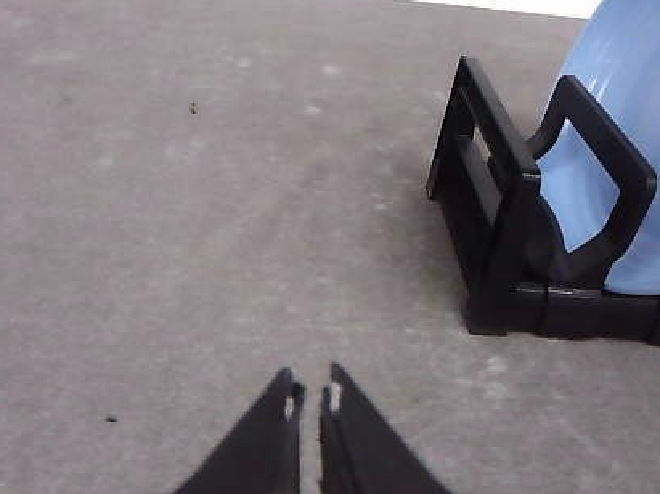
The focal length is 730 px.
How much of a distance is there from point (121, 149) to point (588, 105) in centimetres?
24.6

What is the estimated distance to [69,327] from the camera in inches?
11.29

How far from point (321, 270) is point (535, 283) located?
9.5cm

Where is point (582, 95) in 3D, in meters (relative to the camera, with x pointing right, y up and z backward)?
(0.121, 0.073, -0.352)

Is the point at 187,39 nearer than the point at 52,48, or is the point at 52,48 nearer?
the point at 52,48

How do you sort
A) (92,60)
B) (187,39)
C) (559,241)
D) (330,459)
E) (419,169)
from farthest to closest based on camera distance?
(187,39) > (92,60) > (419,169) > (559,241) > (330,459)

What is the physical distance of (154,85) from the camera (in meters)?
0.479

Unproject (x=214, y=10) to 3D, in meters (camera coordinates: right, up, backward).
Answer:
(-0.100, 0.204, -0.619)

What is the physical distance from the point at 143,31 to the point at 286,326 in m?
0.343

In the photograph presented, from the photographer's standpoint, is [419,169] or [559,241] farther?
[419,169]

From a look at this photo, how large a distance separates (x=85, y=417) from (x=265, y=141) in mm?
223

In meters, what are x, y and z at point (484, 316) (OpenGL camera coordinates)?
(0.066, -0.030, -0.315)

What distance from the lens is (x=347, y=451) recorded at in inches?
3.79

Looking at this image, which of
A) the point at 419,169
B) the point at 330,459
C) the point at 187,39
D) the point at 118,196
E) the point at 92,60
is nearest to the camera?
the point at 330,459

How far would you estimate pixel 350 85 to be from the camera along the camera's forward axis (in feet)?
1.713

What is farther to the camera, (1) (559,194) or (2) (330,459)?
(1) (559,194)

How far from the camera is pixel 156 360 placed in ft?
0.917

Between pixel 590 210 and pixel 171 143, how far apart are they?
230 millimetres

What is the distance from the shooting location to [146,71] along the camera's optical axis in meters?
0.495

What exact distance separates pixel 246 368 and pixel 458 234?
0.139 meters

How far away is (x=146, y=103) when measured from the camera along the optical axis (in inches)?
17.98

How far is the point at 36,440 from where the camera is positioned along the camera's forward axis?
0.799 feet

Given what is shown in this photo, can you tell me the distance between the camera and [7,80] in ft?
1.492
